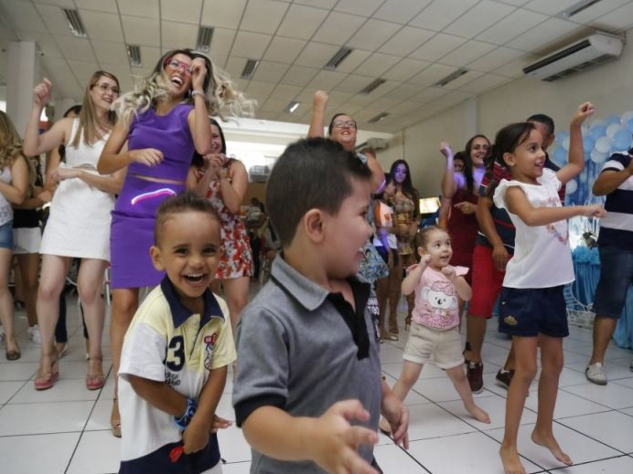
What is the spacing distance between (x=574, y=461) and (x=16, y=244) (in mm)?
3632

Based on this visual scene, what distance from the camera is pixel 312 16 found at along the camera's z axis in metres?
5.34

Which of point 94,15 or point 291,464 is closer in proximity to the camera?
point 291,464

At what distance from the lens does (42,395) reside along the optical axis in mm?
2372

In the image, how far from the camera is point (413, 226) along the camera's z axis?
424cm

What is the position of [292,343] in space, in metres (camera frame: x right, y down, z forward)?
(-0.04, 0.17, 0.71)

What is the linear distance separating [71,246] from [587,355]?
11.6 feet

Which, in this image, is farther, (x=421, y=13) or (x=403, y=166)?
(x=421, y=13)

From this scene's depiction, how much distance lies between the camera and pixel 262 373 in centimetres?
66

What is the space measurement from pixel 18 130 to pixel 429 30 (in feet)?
18.8

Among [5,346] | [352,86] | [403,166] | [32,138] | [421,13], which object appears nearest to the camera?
[32,138]

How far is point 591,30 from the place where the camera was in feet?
17.8

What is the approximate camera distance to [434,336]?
2.09 m

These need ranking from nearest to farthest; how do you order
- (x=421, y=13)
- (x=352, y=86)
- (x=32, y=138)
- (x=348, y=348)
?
(x=348, y=348), (x=32, y=138), (x=421, y=13), (x=352, y=86)

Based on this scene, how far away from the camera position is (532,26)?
5398 mm

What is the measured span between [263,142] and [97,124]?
38.9 ft

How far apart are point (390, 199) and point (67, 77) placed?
644 centimetres

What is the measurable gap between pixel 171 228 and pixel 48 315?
1727 millimetres

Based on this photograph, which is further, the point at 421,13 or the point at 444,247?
the point at 421,13

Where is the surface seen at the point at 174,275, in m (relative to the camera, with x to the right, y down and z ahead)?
(-0.34, 0.09, 1.09)

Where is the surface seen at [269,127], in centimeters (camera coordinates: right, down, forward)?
(-131, -307, 1245)

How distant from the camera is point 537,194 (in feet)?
5.38

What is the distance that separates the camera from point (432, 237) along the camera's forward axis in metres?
2.16
